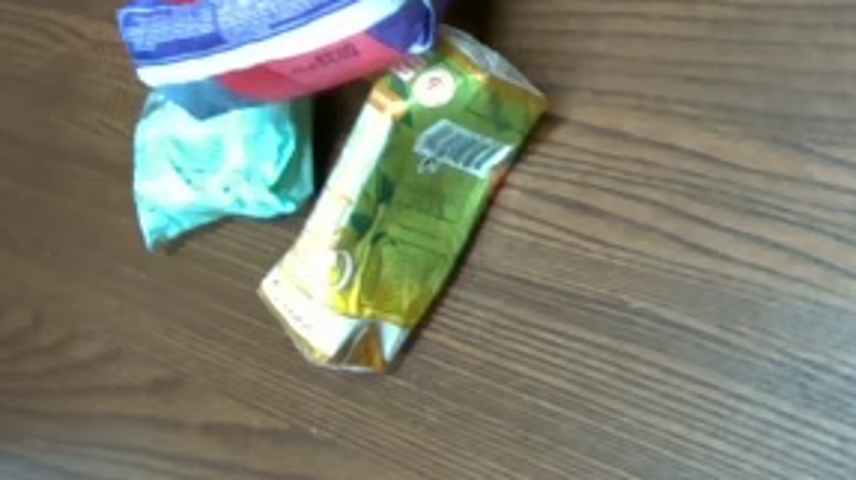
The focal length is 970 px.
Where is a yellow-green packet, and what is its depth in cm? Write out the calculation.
Pixel: (451, 108)
Endpoints: (311, 357), (487, 49)
Size in the image = √((487 − 311)² + (357 − 49)²) = 355 px
Physical size ≈ 13.4 cm
Depth = focal length × physical size ÷ size in the image = 970 × 13.4 ÷ 355 = 36.6 cm
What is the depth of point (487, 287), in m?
0.394
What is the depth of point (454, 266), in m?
0.401
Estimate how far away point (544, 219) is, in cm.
38.5
